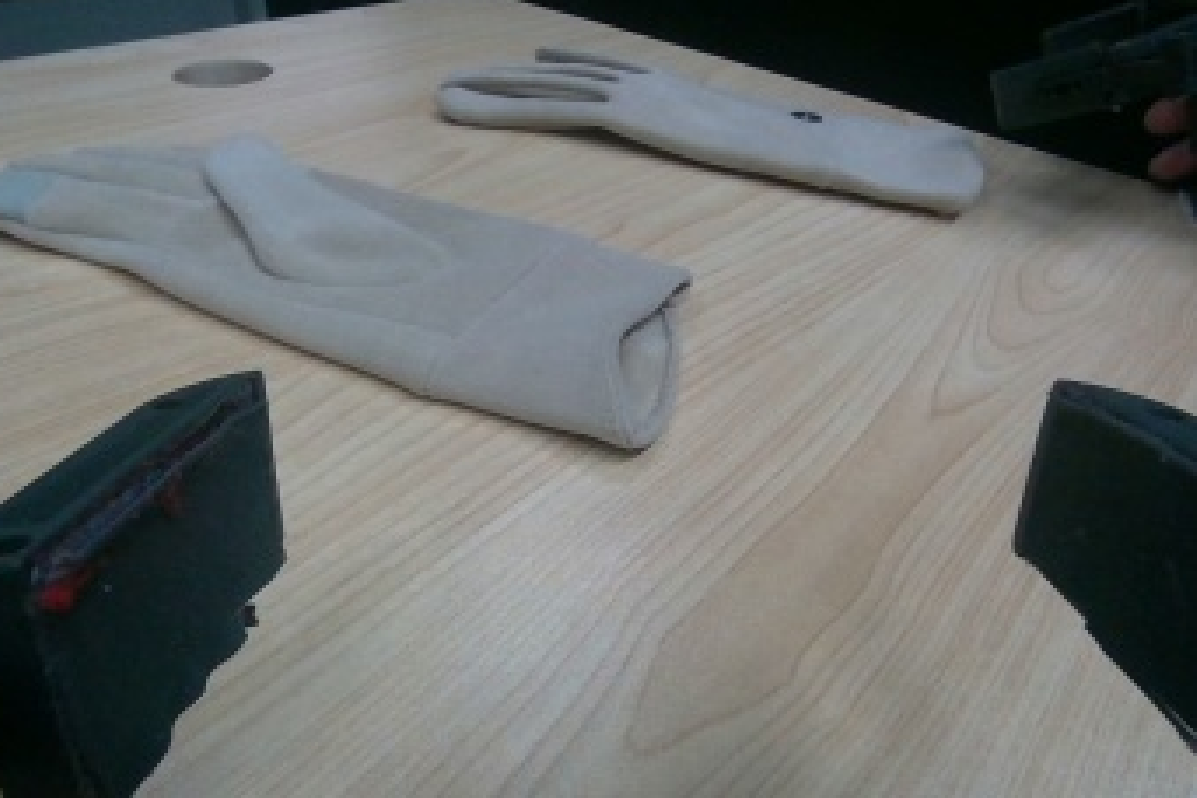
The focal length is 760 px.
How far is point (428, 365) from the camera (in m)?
0.209
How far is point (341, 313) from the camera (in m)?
0.228
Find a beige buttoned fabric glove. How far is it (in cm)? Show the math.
Pixel: (901, 162)
Edges: (452, 74), (982, 174)
Size in pixels = √((982 − 452)² + (174 − 74)²) = 539 px
Physical size ≈ 24.7 cm
Depth = focal length × physical size ÷ size in pixels = 760 × 24.7 ÷ 539 = 34.8 cm
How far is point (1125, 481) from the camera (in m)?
0.078
